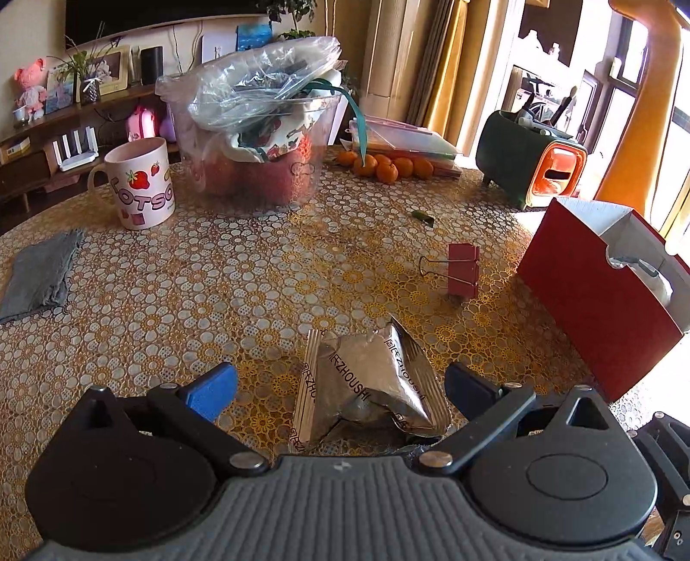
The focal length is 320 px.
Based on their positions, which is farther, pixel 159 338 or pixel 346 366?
pixel 159 338

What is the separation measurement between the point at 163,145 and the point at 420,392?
36.4 cm

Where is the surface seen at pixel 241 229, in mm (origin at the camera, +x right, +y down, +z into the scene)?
(-115, -67, 357)

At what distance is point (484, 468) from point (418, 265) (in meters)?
0.303

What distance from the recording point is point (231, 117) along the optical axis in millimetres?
306

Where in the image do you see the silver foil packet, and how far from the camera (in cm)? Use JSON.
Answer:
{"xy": [367, 383], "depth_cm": 18.5}

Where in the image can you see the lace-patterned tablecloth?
[194,281]

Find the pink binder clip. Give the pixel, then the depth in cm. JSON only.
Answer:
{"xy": [464, 269], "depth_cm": 29.5}

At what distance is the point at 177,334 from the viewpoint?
0.800ft

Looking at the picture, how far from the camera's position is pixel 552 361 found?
26.4 centimetres

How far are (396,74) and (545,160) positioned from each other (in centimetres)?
133.8

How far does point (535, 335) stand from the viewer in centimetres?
28.7

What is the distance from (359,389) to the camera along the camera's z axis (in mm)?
185

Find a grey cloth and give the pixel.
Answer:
(41,276)

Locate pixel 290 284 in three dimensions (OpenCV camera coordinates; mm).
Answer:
(-48, -3, 302)

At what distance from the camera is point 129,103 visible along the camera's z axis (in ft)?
4.076

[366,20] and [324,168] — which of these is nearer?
[324,168]

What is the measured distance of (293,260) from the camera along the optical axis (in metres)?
0.327

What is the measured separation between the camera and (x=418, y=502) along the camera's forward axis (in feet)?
0.155

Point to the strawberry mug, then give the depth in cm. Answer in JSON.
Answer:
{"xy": [140, 185], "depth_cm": 30.1}

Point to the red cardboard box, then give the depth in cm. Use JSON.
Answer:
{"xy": [599, 297], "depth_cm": 24.5}

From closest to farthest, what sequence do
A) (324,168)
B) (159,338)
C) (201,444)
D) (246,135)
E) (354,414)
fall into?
(201,444) < (354,414) < (159,338) < (246,135) < (324,168)

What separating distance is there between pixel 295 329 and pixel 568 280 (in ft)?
0.932
